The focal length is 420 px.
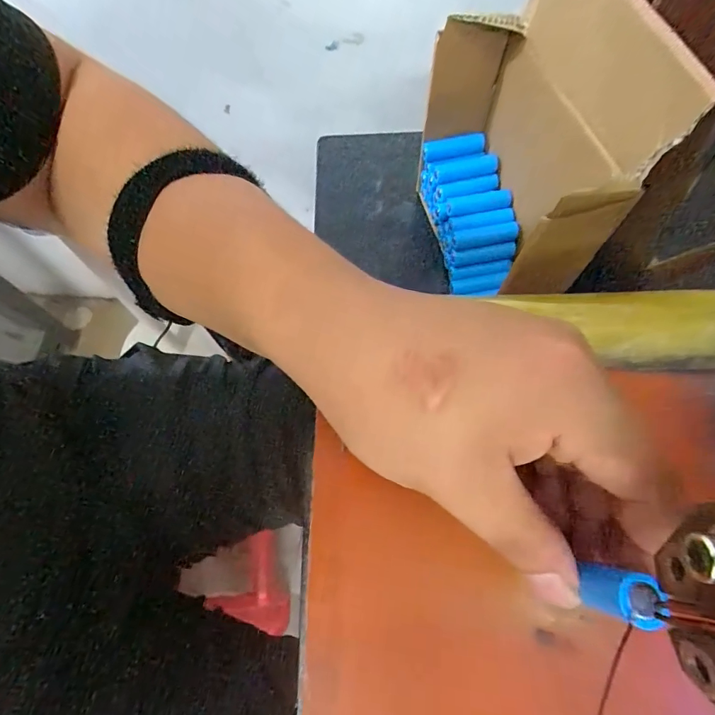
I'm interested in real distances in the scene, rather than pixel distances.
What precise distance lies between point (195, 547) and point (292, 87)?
65.9cm

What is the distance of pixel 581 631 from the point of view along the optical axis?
0.511ft

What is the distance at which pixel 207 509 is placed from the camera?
1.408ft

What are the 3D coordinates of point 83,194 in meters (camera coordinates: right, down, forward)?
(-0.172, -0.102, 0.266)

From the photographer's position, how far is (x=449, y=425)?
12.6 centimetres

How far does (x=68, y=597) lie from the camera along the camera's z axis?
35.8cm

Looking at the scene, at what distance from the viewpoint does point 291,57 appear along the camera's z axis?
60.8 cm

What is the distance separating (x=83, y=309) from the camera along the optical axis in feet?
3.669

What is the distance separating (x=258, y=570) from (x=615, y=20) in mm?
859

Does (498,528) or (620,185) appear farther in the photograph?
(620,185)

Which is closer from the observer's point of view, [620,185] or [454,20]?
[620,185]

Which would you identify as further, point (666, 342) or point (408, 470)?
point (666, 342)

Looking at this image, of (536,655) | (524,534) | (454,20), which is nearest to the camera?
(524,534)

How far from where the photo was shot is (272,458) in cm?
44.6

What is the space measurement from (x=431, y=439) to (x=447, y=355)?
0.028 meters

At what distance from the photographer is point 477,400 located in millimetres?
119

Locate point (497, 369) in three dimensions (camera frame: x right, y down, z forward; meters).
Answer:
(0.037, 0.003, 0.113)

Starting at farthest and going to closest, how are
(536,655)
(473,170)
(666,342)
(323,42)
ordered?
1. (323,42)
2. (473,170)
3. (666,342)
4. (536,655)

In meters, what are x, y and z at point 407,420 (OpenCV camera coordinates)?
(0.015, 0.020, 0.131)

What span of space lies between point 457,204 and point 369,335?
0.760 ft

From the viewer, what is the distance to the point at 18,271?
100.4 cm

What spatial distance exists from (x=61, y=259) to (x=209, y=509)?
85.0 centimetres

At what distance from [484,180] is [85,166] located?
28.0 centimetres
